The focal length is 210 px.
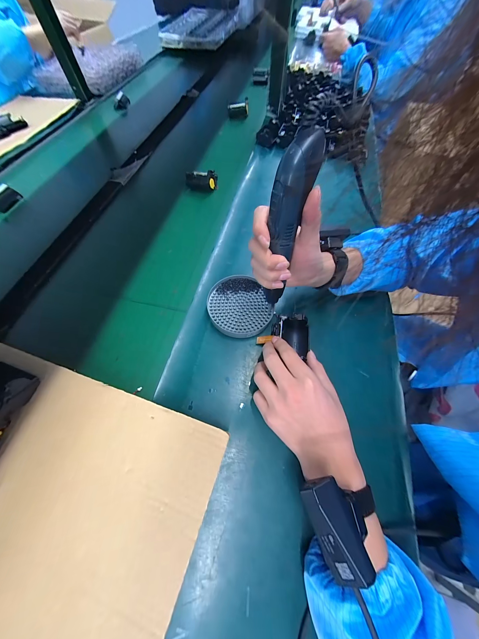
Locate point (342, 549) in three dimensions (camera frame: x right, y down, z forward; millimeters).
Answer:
(83, 187, 174)

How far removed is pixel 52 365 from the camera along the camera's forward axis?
286 millimetres

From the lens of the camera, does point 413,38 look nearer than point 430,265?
No

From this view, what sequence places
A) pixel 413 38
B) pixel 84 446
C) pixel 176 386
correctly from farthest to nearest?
1. pixel 413 38
2. pixel 176 386
3. pixel 84 446

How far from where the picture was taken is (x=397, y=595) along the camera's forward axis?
0.19 meters

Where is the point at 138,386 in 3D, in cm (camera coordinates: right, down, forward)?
(-15.2, 10.1, 32.3)

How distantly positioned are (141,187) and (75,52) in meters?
0.78

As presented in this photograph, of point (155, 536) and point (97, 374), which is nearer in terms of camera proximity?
point (155, 536)

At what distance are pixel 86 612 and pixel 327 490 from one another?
23.0 cm

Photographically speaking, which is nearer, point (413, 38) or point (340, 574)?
point (340, 574)

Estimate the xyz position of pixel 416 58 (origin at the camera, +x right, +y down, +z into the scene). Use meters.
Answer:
(0.551, -0.815, 0.670)

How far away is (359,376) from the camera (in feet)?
1.10

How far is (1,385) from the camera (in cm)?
25.7

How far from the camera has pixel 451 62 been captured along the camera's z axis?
2.225 feet

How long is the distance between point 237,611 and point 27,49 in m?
1.58

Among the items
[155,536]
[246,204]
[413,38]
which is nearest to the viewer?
[155,536]

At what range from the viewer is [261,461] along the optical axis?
0.28 m

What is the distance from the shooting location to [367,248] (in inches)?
13.46

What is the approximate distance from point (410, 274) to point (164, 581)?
0.49 meters

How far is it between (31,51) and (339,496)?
59.84 inches

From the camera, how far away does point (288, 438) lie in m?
0.25

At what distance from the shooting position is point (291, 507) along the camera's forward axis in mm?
257

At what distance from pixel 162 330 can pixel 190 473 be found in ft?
0.73
